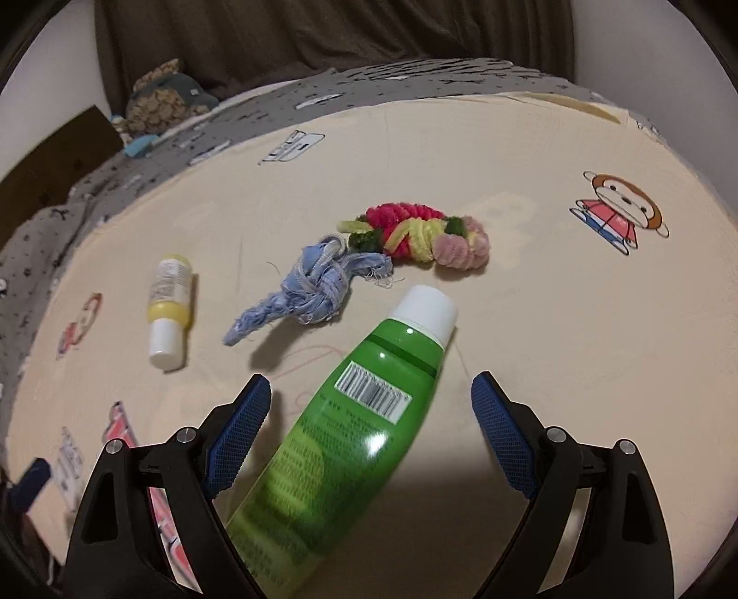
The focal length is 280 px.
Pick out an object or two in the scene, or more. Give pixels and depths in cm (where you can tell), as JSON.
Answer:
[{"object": "knotted blue rag", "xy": [307, 288], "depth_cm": 13.4}, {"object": "coloured fuzzy ring", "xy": [420, 235]}, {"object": "white cap", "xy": [166, 343], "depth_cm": 13.5}]

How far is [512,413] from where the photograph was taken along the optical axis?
0.078 meters

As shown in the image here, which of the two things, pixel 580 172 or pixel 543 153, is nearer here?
pixel 580 172

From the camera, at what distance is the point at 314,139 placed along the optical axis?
299 mm

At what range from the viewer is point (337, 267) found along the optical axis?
0.140 meters

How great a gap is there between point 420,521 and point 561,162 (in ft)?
0.949

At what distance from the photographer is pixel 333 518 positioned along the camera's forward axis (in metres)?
0.083

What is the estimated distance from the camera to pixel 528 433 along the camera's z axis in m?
0.068

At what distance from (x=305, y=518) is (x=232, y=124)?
0.741 meters

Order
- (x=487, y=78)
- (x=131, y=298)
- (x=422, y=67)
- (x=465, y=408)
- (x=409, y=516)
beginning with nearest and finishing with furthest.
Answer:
1. (x=409, y=516)
2. (x=465, y=408)
3. (x=131, y=298)
4. (x=487, y=78)
5. (x=422, y=67)

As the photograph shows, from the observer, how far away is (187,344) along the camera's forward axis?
152mm

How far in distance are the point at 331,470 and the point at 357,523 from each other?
2.5 cm

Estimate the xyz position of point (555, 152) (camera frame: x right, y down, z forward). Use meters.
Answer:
(0.187, -0.150, 0.207)

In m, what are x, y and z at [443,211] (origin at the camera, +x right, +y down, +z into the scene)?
(0.050, -0.060, 0.176)

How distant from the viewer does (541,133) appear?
23.2 centimetres

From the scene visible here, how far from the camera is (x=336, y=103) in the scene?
395 millimetres

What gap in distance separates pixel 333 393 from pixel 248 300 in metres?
0.090

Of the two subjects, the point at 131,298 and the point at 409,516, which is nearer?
the point at 409,516
